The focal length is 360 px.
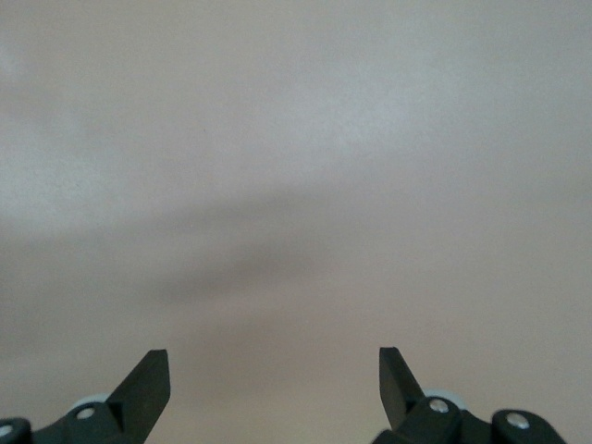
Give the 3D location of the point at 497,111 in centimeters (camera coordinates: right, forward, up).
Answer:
(30.0, 53.5, 16.9)

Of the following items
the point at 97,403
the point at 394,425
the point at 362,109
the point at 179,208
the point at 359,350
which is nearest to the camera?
the point at 97,403

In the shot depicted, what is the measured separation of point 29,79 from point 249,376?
598 mm

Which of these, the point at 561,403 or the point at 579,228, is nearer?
the point at 579,228

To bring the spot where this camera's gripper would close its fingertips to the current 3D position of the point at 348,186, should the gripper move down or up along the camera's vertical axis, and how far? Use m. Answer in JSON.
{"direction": "up", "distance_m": 0.118}

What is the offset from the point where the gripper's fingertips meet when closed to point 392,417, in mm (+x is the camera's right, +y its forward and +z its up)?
(45, -36, -10)

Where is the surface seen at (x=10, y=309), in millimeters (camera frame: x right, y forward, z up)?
(-501, 617, -150)

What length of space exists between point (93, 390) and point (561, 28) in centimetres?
95.8

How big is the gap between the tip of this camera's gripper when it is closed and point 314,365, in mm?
506

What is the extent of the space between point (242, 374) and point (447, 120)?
1.783ft

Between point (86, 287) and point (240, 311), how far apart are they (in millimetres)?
265

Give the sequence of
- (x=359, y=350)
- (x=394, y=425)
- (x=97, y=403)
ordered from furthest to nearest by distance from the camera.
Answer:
1. (x=359, y=350)
2. (x=394, y=425)
3. (x=97, y=403)

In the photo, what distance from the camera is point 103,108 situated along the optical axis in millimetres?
548

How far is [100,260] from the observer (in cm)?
59.7

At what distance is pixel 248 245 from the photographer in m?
0.588

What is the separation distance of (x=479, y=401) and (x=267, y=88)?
0.651 meters

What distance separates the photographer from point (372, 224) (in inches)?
22.70

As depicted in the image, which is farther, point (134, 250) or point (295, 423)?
point (295, 423)

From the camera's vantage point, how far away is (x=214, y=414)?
0.655 metres

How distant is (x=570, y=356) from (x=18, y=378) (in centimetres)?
98.1

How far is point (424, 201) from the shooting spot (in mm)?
567

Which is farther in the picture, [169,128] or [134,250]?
[134,250]

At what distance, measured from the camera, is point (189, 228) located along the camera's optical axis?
1.915ft

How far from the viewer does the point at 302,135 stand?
0.550 metres

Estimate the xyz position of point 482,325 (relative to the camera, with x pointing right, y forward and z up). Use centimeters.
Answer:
(31.5, 60.8, -17.4)

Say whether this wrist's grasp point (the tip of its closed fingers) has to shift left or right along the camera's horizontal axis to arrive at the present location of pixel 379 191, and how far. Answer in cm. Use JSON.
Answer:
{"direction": "right", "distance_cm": 13.9}

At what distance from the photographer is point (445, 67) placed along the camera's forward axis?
1.720 ft
